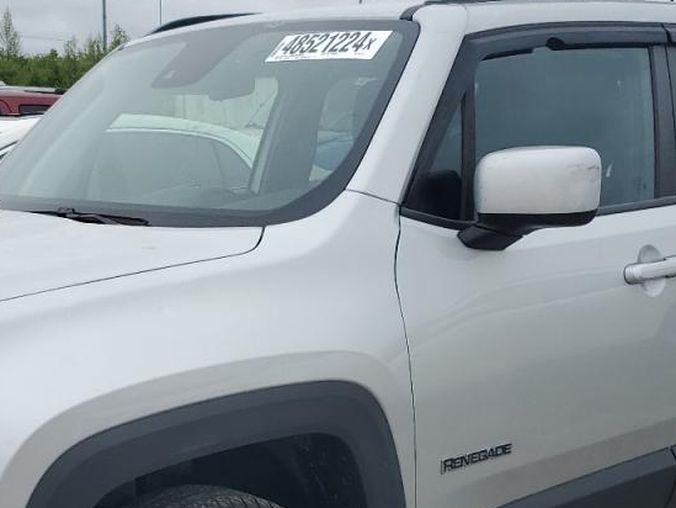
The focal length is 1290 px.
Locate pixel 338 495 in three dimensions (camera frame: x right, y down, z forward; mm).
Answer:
(0, 544, 2890)

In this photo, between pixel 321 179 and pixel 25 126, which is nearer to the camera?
pixel 321 179

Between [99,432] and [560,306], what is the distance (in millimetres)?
1392

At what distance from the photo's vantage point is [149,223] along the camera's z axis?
306 centimetres

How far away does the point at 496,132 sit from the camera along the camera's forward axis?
3.35m

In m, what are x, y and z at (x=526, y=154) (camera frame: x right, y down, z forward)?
(0.41, -0.22, 2.93)

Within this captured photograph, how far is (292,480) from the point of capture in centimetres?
295

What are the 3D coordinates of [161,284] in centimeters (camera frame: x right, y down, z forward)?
(-35, 6, 258)

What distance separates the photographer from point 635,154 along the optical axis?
12.3 feet

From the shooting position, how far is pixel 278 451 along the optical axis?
2.86 m

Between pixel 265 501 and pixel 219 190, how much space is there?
826 mm

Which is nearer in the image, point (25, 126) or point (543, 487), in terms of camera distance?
point (543, 487)

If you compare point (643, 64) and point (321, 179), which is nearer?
point (321, 179)

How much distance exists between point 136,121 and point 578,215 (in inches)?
52.3

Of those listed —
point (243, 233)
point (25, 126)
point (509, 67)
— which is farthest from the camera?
point (25, 126)

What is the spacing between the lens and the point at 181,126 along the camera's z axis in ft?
11.6

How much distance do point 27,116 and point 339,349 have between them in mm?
6598

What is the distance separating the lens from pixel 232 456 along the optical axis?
284cm

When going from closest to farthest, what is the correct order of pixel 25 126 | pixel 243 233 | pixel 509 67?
pixel 243 233
pixel 509 67
pixel 25 126

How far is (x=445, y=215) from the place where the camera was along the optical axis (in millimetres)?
3160

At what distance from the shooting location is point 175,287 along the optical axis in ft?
8.50

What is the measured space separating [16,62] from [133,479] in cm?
5038

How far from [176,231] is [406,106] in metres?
0.64
